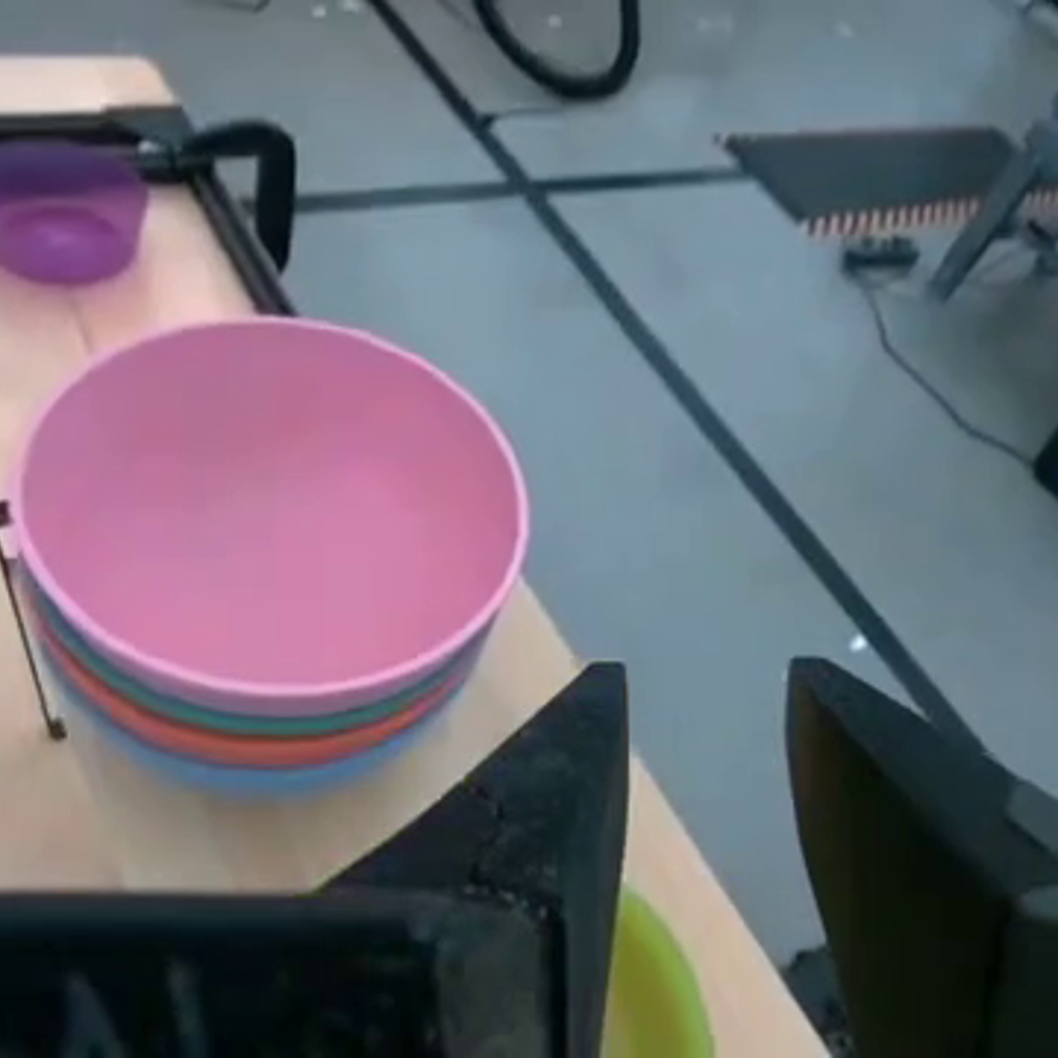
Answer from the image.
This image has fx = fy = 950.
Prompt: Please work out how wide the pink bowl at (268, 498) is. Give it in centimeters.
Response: 14.5 cm

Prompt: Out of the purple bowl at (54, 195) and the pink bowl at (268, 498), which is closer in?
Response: The pink bowl

